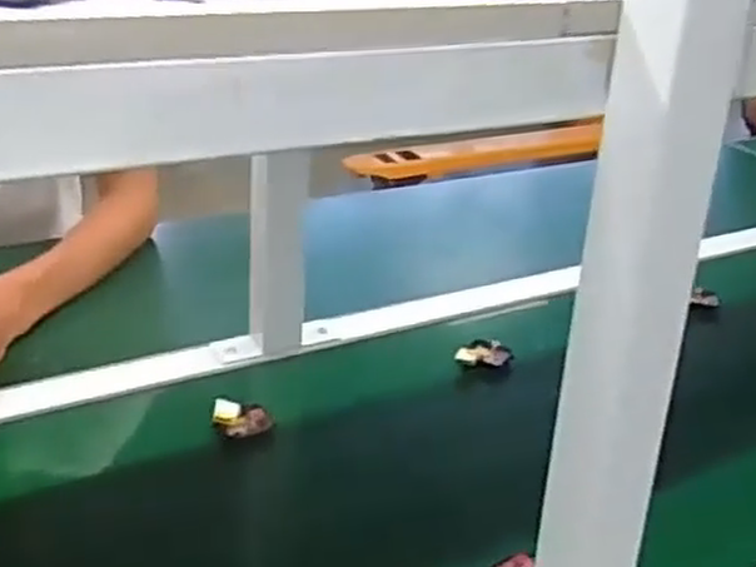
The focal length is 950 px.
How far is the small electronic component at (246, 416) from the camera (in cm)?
79.3
